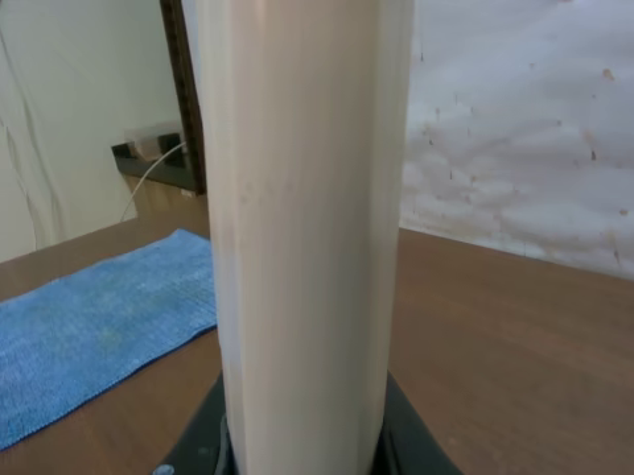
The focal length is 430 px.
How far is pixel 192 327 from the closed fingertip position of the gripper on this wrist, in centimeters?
35.3

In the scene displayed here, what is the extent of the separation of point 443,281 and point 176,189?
102.3 cm

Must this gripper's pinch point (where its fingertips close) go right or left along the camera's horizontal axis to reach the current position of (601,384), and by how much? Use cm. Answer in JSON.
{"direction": "right", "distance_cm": 19.4}

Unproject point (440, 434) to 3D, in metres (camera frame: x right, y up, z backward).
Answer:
(0.078, -0.125, -0.275)

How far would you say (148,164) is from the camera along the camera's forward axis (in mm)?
1449

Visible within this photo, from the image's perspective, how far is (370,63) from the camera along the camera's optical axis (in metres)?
0.053

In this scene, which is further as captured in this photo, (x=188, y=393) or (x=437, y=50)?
(x=437, y=50)

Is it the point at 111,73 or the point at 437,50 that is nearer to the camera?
the point at 437,50

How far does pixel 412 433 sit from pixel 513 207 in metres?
0.442

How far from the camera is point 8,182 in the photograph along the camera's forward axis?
1.369 m

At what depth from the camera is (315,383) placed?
0.202ft

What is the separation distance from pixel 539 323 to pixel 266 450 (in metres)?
0.356

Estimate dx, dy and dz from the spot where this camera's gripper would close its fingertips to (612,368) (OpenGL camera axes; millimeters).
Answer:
(209, -57, -209)

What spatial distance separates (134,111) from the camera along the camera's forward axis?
1.608 meters

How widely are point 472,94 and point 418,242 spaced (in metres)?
0.180

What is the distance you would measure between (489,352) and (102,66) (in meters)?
1.626

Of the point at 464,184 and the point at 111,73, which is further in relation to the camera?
the point at 111,73

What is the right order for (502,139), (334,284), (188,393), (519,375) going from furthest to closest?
(502,139) > (188,393) > (519,375) > (334,284)

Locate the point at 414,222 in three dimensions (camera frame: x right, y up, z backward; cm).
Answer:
(12.7, 2.0, -57.2)

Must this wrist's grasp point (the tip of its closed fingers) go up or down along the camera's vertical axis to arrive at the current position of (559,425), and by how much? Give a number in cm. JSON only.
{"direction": "down", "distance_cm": 8.1}

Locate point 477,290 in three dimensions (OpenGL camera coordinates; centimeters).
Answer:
(15.5, -5.2, -42.1)

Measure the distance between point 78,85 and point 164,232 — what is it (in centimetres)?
107.4

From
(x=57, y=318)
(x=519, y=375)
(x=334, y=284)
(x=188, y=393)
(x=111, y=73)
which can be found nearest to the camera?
(x=334, y=284)

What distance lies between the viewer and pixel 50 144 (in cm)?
143.5

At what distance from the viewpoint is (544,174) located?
0.432 m

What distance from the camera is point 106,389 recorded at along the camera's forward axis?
35.8 centimetres

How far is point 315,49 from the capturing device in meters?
0.050
